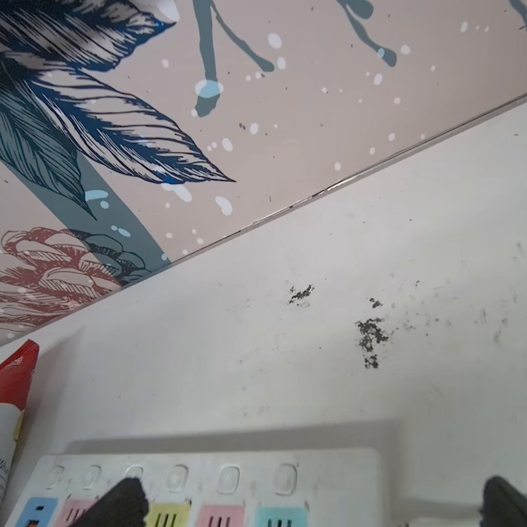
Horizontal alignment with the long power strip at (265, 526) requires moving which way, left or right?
left
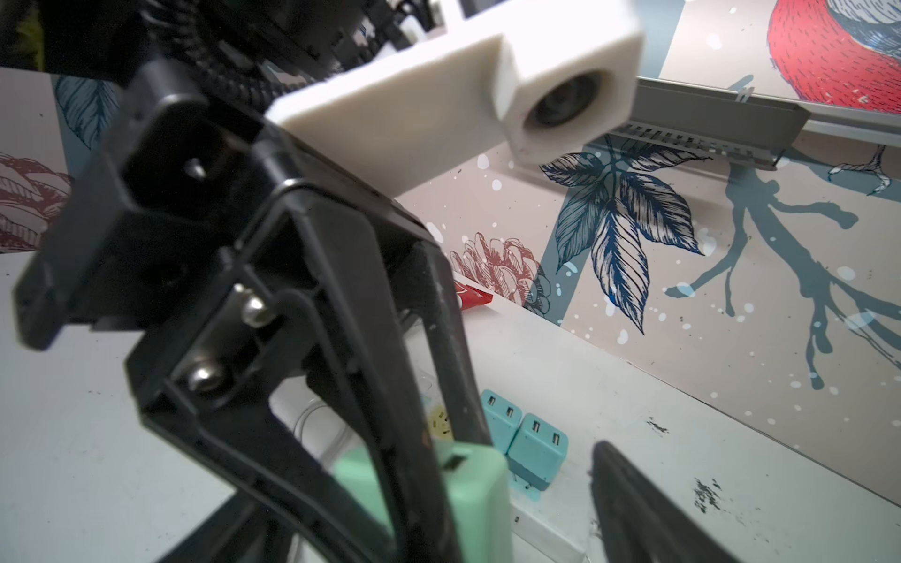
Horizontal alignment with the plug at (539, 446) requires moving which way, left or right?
right
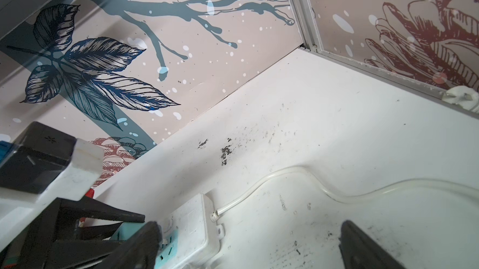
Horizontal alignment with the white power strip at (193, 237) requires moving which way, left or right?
left
